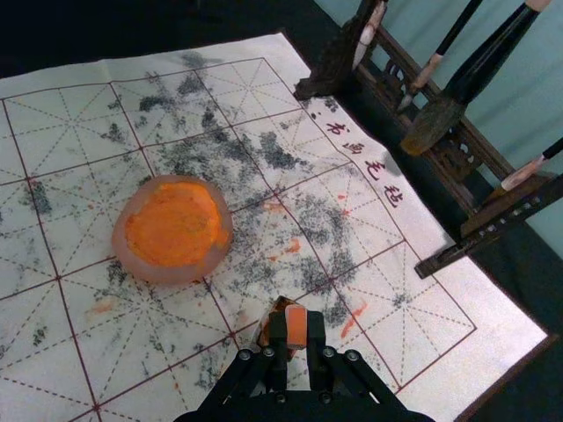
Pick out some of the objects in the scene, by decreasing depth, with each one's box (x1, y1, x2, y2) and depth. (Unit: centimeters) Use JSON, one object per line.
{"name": "calligraphy brush", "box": [352, 0, 388, 70], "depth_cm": 35.2}
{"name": "calligraphy practice mat", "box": [0, 34, 545, 422], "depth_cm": 33.5}
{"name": "wooden brush rack", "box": [296, 0, 563, 278], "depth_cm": 31.9}
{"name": "calligraphy brush", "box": [397, 0, 482, 113], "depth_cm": 29.5}
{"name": "round dish with orange paint", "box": [112, 175, 232, 283], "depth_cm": 28.8}
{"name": "calligraphy brush", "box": [401, 0, 551, 156], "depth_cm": 28.4}
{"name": "calligraphy brush", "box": [485, 137, 563, 202], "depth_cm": 26.0}

